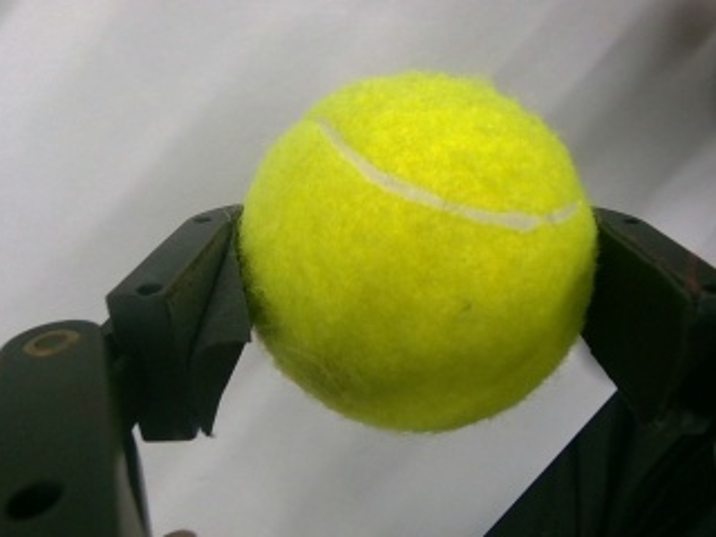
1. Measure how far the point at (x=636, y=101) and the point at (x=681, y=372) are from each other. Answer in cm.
14 centimeters
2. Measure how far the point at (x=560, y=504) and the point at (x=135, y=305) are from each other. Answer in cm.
29 centimeters
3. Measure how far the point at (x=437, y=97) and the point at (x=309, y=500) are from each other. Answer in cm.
17 centimeters
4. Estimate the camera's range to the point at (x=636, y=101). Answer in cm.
18 centimeters
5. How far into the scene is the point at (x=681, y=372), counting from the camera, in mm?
74 millimeters
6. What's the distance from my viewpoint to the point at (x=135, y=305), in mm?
72 millimeters
